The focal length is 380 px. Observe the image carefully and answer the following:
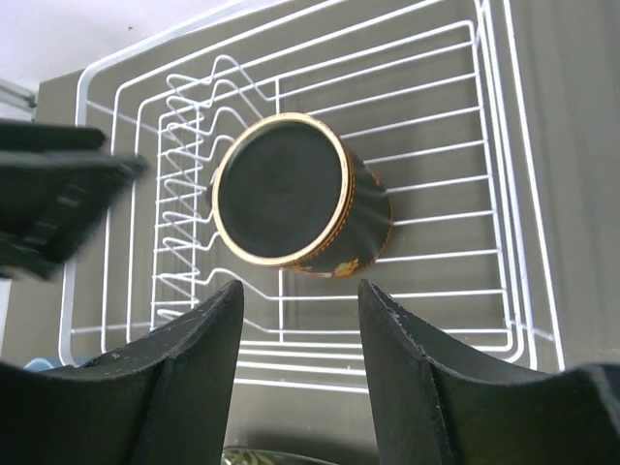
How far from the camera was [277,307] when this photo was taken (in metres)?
0.39

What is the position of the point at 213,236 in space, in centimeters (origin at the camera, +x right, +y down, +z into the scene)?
(-10.9, 0.1, 42.8)

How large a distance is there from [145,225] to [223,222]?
273 mm

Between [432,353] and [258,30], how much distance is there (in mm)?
456

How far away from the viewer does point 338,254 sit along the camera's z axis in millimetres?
260

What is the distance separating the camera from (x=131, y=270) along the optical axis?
1.593 feet

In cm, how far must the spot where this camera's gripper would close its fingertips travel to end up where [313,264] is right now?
10.6

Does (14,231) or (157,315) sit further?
(157,315)

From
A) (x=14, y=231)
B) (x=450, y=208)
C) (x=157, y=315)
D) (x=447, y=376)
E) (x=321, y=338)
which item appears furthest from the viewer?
(x=157, y=315)

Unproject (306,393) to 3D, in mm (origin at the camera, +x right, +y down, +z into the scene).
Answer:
(-3, 151, 362)

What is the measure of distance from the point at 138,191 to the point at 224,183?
29.0 cm

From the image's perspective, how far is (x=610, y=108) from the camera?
0.28 m

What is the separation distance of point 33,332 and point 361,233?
559 mm

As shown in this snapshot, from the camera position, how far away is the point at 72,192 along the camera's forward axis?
0.20m

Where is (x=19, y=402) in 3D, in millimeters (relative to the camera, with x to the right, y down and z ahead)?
(-29, 16, 37)

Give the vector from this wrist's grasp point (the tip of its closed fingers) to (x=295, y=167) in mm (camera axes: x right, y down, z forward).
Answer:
(-5, -64, 97)

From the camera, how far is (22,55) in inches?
22.95

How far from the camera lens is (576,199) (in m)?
0.29

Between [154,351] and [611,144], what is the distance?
341mm

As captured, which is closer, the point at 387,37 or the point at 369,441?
the point at 369,441

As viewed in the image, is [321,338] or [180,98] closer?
[321,338]

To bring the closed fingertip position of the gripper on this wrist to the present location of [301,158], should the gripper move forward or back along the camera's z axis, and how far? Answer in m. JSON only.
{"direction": "forward", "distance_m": 0.096}

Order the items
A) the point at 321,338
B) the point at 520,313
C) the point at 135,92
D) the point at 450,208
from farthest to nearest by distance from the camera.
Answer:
the point at 135,92 → the point at 321,338 → the point at 450,208 → the point at 520,313

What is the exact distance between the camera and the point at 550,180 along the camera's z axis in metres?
0.29

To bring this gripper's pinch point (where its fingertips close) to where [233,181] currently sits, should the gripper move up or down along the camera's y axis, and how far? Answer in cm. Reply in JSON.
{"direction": "up", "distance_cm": 5.8}

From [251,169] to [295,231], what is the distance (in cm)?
5.7

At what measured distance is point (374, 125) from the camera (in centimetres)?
36.6
